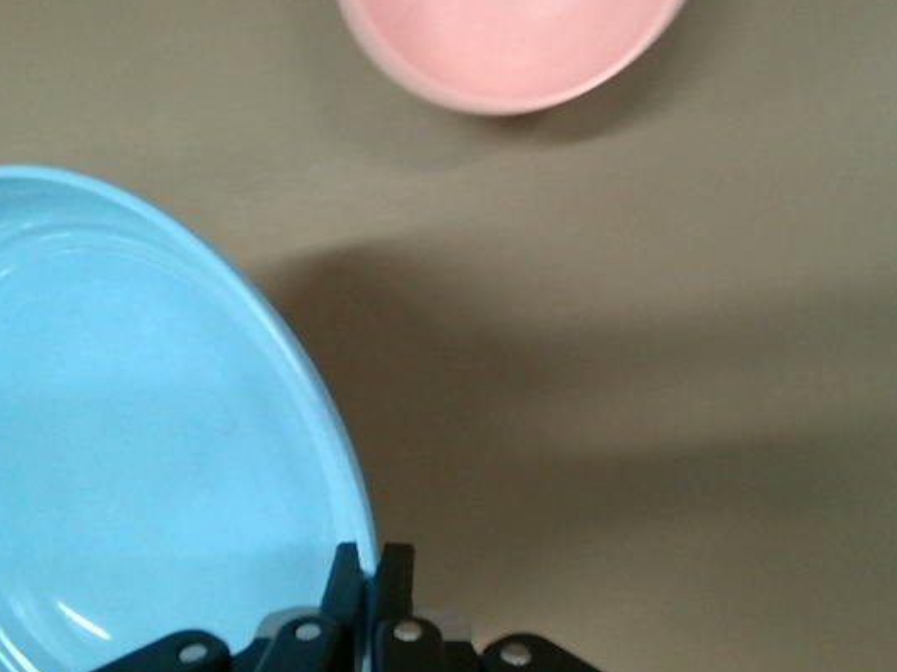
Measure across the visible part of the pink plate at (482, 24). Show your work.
Physical size ~ 11.6 cm
Edges: (350, 27), (664, 27)
Apparent size = 664 - 350 = 314 px
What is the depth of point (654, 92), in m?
0.286
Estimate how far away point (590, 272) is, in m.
0.301
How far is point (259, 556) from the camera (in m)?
0.169
